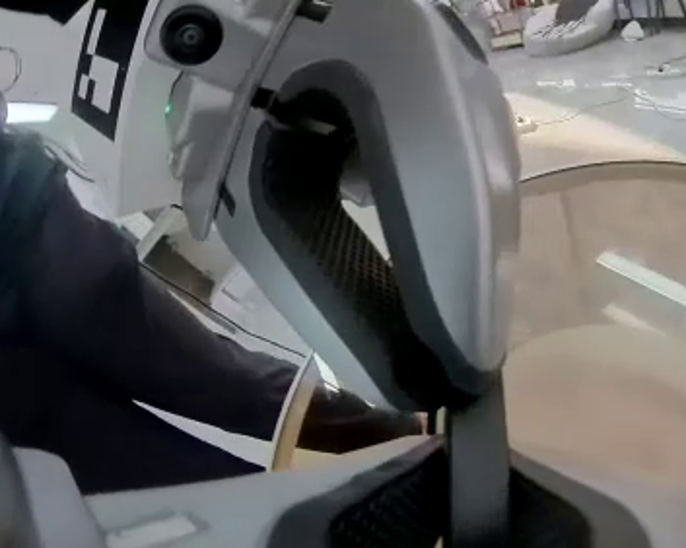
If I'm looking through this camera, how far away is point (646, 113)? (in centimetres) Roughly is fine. 78cm
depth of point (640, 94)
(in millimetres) 874mm
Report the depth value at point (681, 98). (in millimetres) 665mm
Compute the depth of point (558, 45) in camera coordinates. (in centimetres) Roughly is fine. 178cm
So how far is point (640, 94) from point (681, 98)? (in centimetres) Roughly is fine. 24cm
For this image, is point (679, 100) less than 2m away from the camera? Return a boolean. true
